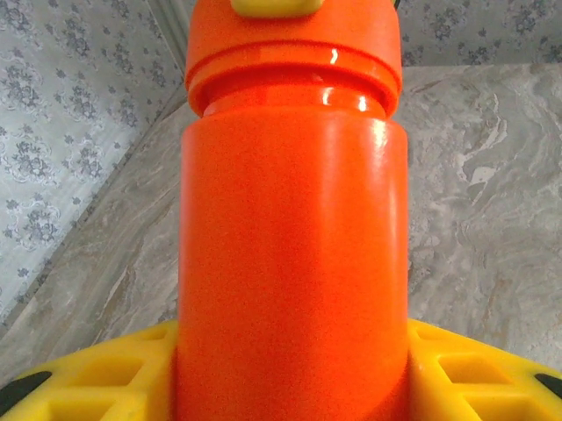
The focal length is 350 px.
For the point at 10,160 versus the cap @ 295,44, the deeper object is the point at 10,160.
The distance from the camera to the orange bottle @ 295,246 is 5.9 cm.
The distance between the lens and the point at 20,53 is 41.1 cm.
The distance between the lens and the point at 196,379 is 6.5 cm.
